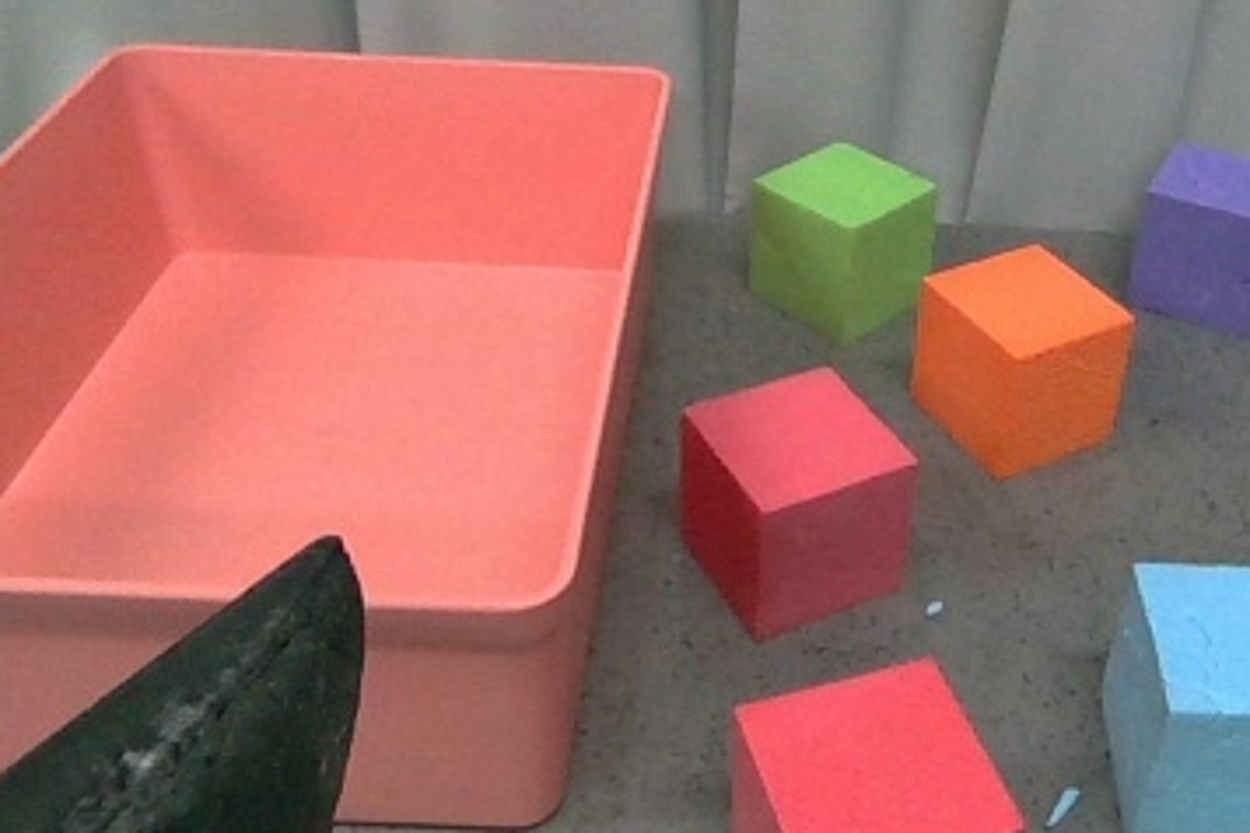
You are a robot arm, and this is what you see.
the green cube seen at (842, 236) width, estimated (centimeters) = 8.2
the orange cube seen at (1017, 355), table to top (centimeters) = 6.2
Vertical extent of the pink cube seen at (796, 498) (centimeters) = 6.3
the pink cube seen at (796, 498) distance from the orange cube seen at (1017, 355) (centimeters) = 12.4
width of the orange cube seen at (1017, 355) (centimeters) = 9.7
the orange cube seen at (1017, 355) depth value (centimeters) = 53.3
